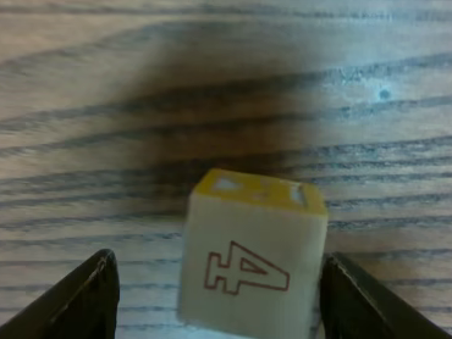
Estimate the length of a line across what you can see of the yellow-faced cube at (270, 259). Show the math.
Real size ~ 2.9 cm
Endpoints: (184, 246), (318, 267)
Size in the image = sqrt((318 - 184)**2 + (267 - 246)**2) = 136 px
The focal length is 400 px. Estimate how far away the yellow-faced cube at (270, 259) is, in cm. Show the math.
Distance from the camera = focal length * real size / size in the image = 400 * 2.9 / 136 = 8.5 cm
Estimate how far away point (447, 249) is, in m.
0.109
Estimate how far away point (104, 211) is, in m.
0.121
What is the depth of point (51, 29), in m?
0.119
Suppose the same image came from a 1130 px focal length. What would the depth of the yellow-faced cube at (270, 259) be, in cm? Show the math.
Distance from the camera = focal length * real size / size in the image = 1130 * 2.9 / 136 = 24.1 cm
